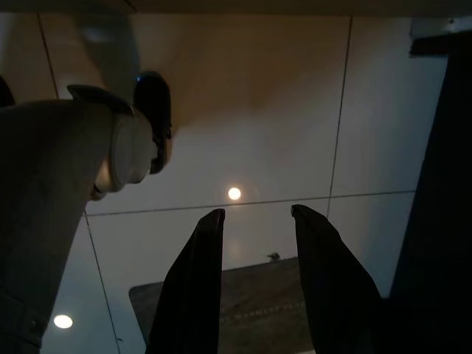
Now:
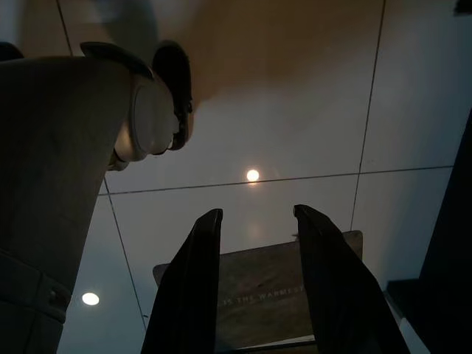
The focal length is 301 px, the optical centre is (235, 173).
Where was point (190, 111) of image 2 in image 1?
[169, 137]
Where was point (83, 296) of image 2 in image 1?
[56, 318]
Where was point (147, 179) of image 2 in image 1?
[126, 201]
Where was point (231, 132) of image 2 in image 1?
[209, 157]
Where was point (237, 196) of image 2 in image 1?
hidden
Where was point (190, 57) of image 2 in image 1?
[171, 86]
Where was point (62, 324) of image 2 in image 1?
[39, 349]
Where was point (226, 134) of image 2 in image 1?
[204, 159]
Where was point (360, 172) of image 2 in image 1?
[330, 195]
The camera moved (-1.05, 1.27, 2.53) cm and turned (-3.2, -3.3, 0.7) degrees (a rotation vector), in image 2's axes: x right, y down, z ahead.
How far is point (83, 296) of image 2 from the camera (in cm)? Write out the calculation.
In image 1: (56, 318)
Lens distortion: small
With the camera's turn undone = (56, 318) rotated by (3.2, 3.3, -0.7) degrees = (84, 296)
Shift in x = 84 - 83 = 1 px, too small to triangulate
Estimated depth ~ 71.6 cm
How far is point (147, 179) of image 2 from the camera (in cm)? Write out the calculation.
In image 1: (126, 201)
Lens distortion: small
With the camera's turn undone = (126, 201) rotated by (3.2, 3.3, -0.7) degrees = (146, 185)
Shift in y = 185 - 179 = 6 px, too small to triangulate
Estimated depth ~ 60.6 cm
